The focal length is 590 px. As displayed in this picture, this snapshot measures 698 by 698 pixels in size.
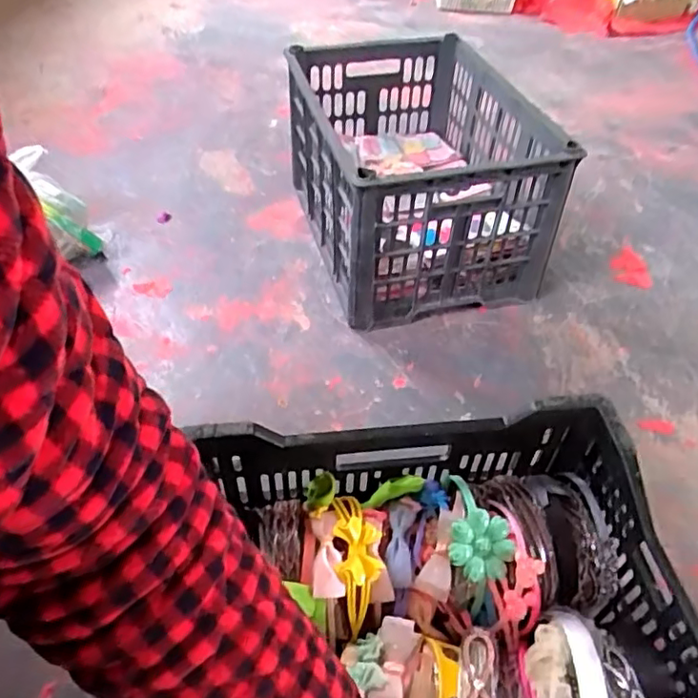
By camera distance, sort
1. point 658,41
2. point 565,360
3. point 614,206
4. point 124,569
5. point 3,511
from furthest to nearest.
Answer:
point 658,41 > point 614,206 > point 565,360 > point 124,569 > point 3,511

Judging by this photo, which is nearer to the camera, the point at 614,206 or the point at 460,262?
the point at 460,262

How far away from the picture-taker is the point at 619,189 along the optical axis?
121.0cm

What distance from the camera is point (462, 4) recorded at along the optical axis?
1.832 m

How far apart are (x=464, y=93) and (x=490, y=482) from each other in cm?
76.0

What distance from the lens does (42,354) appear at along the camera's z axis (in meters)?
0.184

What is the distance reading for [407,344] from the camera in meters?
0.939

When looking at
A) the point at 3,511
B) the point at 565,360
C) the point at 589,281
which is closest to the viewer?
the point at 3,511

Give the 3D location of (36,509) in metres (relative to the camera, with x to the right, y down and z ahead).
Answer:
(-0.114, 0.059, 0.214)

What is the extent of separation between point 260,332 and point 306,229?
0.961ft

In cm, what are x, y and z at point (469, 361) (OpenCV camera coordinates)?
(19.1, 2.0, 93.1)

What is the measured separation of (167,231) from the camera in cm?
116.3

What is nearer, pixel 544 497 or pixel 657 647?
pixel 657 647

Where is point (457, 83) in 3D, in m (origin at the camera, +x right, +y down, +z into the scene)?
(0.200, -0.491, 1.087)

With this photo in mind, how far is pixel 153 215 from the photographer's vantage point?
122.1cm

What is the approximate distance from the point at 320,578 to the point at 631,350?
661 mm

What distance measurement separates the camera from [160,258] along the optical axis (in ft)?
3.710

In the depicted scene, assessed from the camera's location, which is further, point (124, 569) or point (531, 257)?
point (531, 257)

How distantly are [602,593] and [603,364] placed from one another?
45.0cm

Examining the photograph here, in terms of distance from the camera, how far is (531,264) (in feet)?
3.098

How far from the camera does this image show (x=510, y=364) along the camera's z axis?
920 mm

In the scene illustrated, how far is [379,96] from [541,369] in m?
0.613

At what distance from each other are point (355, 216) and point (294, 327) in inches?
9.00
